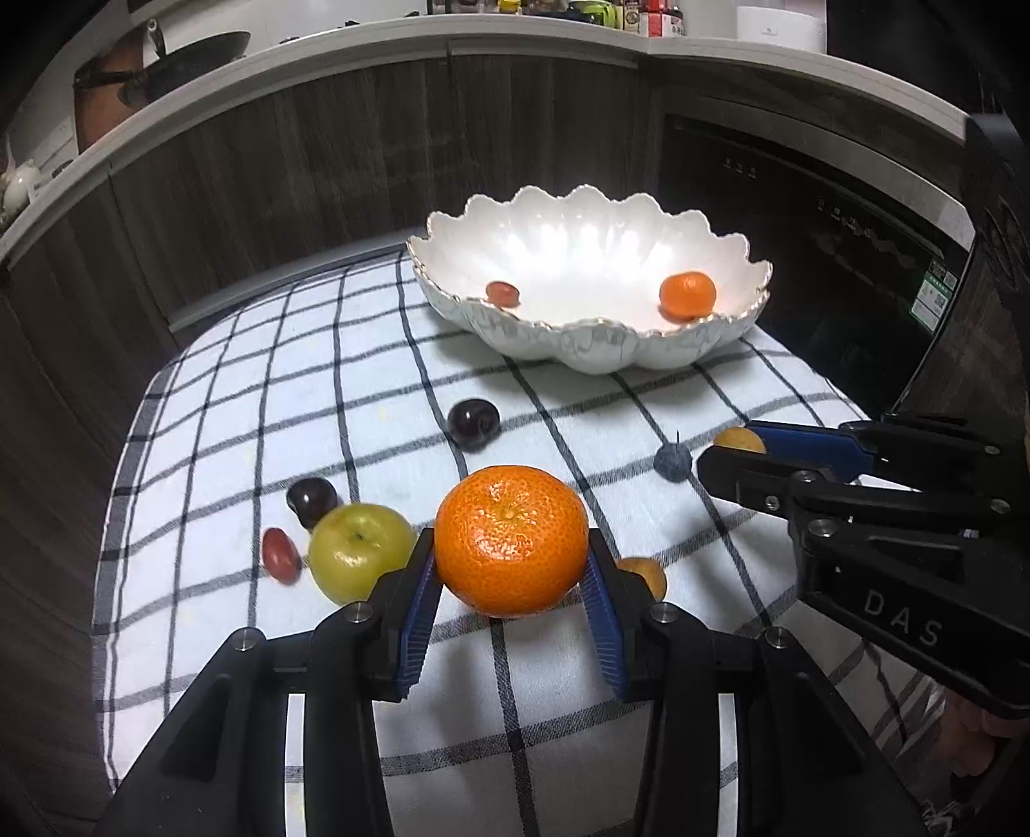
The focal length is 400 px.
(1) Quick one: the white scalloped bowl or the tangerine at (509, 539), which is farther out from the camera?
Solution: From the camera's viewpoint, the farther of the tangerine at (509, 539) and the white scalloped bowl is the white scalloped bowl.
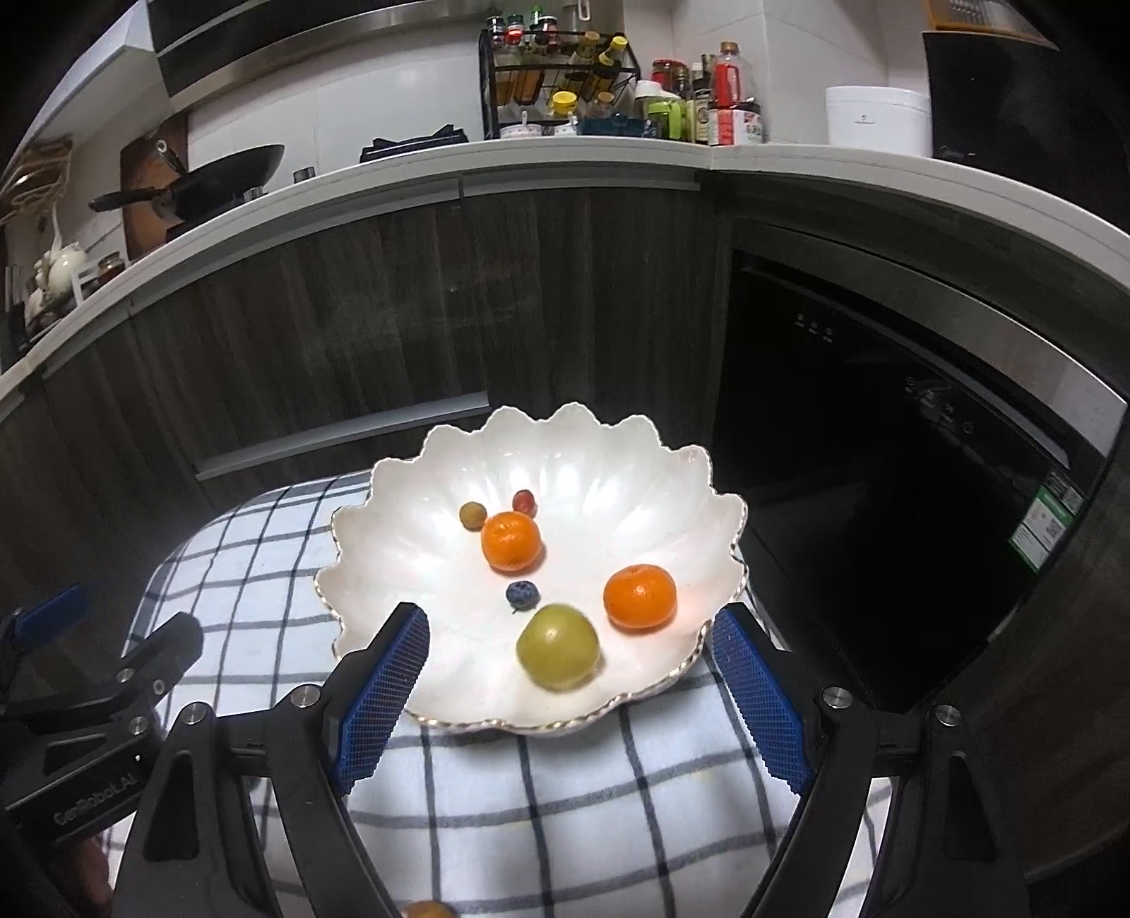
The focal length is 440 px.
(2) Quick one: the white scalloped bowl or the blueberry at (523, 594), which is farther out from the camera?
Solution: From the camera's viewpoint, the farther of the blueberry at (523, 594) and the white scalloped bowl is the white scalloped bowl.
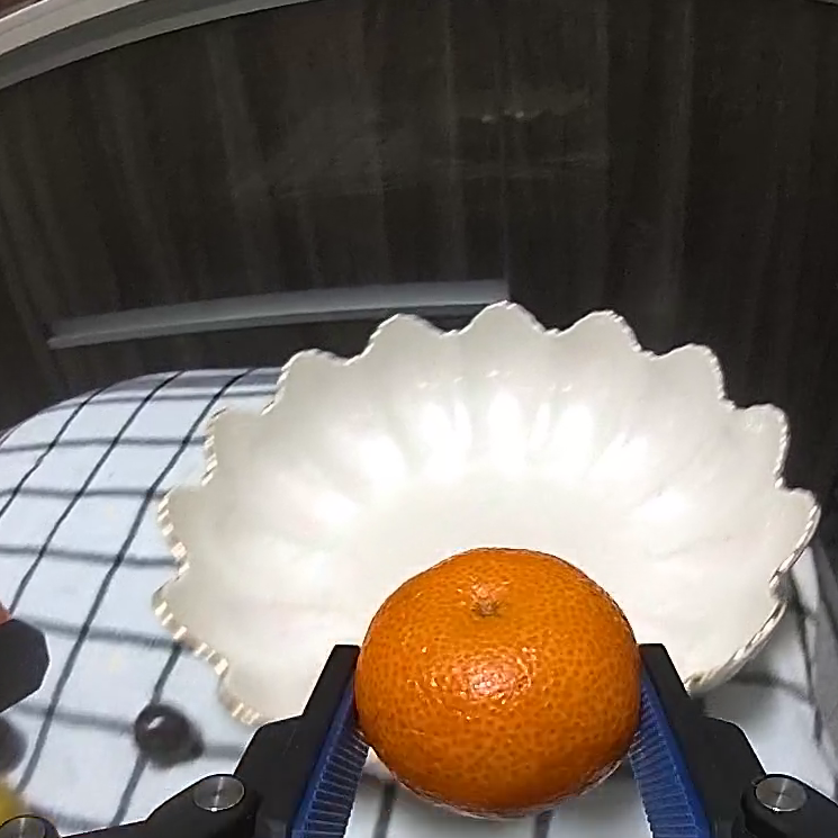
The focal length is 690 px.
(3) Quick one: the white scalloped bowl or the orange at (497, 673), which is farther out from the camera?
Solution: From the camera's viewpoint, the farther of the orange at (497, 673) and the white scalloped bowl is the white scalloped bowl.
